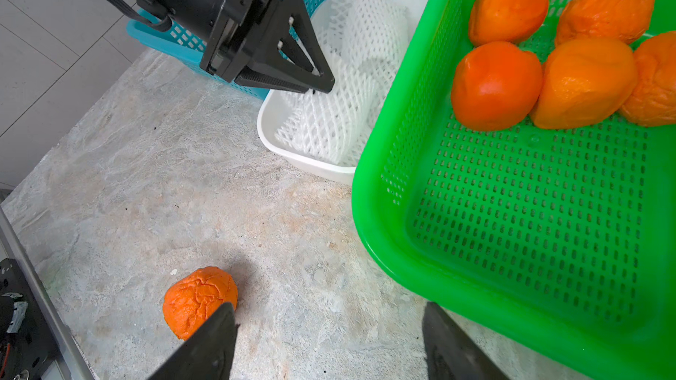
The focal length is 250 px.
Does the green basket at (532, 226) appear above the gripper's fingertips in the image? Yes.
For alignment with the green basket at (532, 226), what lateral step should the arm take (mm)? 192 mm right.
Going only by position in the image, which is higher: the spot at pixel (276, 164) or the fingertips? The spot at pixel (276, 164) is higher in the image.
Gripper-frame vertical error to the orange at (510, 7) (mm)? Move the gripper 114 mm up.
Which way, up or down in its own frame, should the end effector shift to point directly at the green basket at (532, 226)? It's down in the gripper's frame.
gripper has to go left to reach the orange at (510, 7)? no
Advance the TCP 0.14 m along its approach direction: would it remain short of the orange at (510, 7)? yes
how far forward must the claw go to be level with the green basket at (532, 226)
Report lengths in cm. Something like 12.6 cm.
